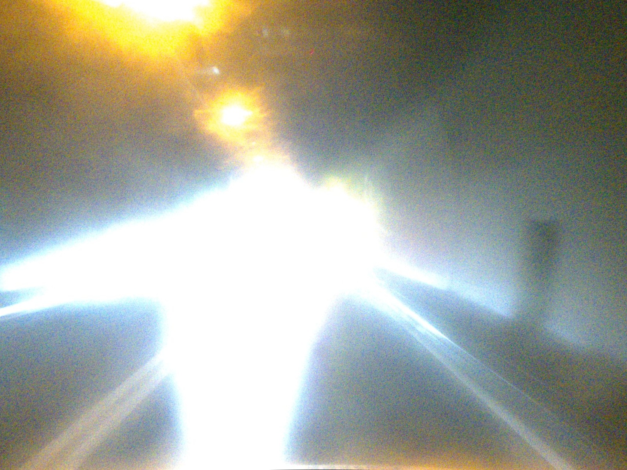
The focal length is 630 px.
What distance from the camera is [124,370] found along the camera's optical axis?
6.78m

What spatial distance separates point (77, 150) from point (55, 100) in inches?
112

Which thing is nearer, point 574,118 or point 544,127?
point 574,118

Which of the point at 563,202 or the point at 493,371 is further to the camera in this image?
the point at 563,202

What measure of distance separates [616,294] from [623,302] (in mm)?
151

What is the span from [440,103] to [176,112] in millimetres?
8733

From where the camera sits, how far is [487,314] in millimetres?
10706

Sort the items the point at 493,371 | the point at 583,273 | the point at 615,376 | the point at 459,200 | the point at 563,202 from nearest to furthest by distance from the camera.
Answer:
1. the point at 615,376
2. the point at 493,371
3. the point at 583,273
4. the point at 563,202
5. the point at 459,200

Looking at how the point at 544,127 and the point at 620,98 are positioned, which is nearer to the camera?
the point at 620,98

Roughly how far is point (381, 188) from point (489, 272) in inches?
2450

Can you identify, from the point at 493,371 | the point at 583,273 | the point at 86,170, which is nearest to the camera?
the point at 493,371

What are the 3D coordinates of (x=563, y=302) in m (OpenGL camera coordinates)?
(3.30, -0.84, -8.33)

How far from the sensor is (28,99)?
14.7 m

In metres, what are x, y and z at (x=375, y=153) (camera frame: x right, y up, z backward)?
(7.26, 9.08, -73.60)

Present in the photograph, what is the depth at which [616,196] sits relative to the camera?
24.1 feet

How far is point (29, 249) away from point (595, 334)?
43.6ft

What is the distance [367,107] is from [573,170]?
66.1 meters

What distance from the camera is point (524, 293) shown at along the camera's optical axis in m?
10.0

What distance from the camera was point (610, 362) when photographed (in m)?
6.74

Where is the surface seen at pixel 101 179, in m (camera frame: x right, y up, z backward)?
(-7.09, 1.77, -21.24)

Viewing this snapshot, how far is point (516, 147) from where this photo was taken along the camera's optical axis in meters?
10.5

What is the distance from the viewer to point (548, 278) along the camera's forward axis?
9.93m

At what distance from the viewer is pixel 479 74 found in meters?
11.3
